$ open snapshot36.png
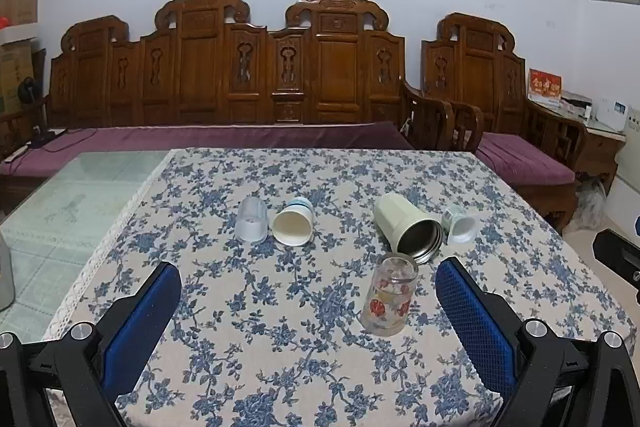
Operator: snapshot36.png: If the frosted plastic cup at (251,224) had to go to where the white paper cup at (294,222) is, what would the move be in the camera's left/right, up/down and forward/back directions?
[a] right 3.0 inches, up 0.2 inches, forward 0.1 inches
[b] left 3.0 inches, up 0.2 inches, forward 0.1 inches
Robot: [a] right 3.0 inches, up 0.2 inches, forward 0.1 inches
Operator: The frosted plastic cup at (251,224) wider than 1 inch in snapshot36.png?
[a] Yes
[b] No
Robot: [a] Yes
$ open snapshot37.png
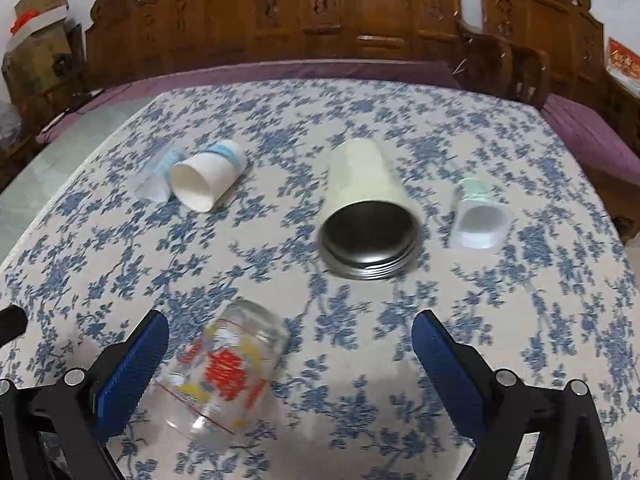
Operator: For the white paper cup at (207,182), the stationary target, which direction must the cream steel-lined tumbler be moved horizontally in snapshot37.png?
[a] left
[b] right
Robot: [a] left
